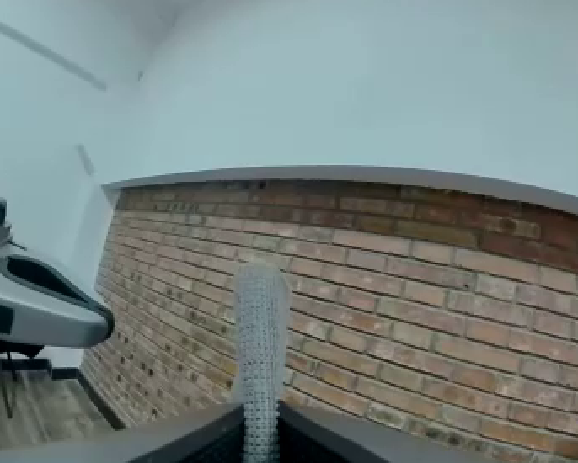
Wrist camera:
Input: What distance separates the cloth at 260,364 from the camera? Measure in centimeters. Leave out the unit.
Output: 8.5
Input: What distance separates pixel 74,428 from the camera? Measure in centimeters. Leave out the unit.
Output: 82.2
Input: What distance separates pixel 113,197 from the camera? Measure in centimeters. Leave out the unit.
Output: 162.3
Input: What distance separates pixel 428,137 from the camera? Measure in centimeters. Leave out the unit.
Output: 62.7
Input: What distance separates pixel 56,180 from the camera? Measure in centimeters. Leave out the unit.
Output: 129.9
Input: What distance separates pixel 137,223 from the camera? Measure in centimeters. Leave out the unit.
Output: 140.0
